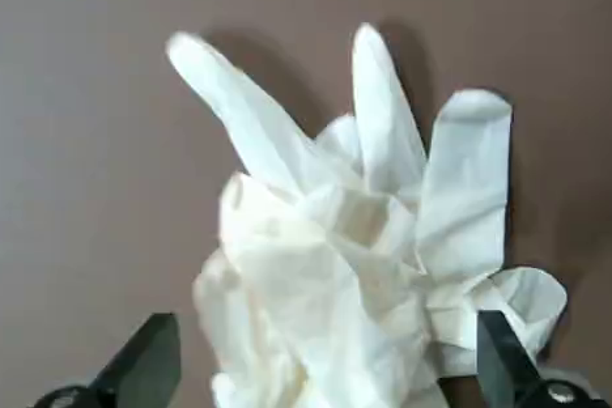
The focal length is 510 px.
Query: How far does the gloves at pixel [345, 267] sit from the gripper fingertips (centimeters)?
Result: roughly 1.6 cm
